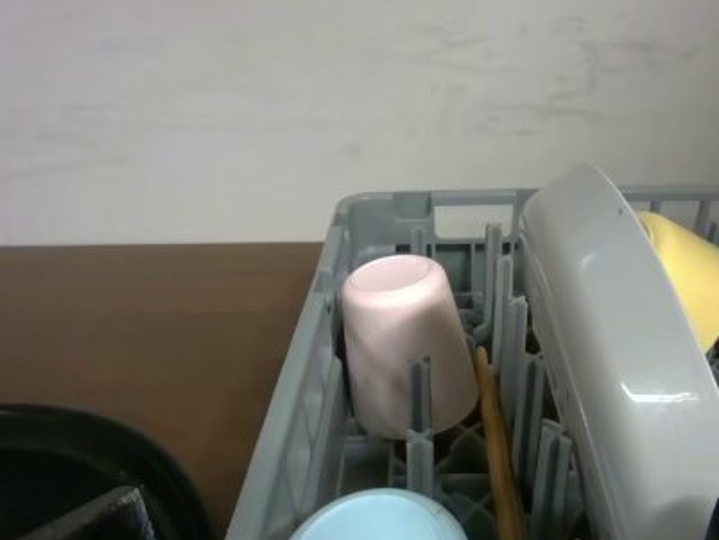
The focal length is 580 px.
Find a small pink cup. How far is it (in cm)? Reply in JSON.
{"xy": [400, 314], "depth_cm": 29.7}
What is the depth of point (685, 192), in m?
0.463
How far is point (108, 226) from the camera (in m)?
0.628
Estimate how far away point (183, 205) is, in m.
0.615
